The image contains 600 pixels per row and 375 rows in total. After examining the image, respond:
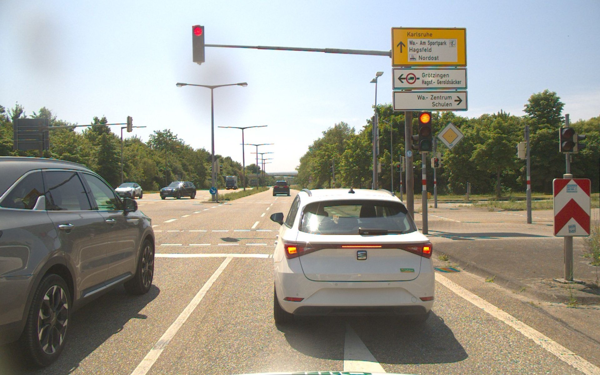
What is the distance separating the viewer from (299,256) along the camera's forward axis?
4.83 m

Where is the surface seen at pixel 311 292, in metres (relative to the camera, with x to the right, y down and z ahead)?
(0.06, 0.97, 4.75)

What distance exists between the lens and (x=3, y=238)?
3.67 meters

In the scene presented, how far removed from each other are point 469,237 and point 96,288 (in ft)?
35.1

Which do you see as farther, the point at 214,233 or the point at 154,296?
the point at 214,233

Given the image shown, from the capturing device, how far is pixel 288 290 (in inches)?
195

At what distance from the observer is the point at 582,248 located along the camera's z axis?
10.8 m

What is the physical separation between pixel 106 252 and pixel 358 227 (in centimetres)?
277

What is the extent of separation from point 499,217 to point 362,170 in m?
42.5

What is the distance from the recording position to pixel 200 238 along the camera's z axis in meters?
13.9

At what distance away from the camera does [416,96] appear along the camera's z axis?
55.7 feet

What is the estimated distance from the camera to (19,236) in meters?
3.78

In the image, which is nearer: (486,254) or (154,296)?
(154,296)

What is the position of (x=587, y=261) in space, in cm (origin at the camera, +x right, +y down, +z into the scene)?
(504, 131, 899)

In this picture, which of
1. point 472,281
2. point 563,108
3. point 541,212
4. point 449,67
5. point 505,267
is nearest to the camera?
point 472,281

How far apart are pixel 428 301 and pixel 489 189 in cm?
5715

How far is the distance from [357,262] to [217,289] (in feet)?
10.5

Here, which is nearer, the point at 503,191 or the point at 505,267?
the point at 505,267

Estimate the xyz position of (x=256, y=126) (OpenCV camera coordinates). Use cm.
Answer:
(-677, -766, 7026)

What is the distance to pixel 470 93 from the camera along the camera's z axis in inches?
671

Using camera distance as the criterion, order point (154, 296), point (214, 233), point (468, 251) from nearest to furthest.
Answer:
point (154, 296) < point (468, 251) < point (214, 233)

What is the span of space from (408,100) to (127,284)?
1245 cm

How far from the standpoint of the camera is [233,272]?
8.85 meters
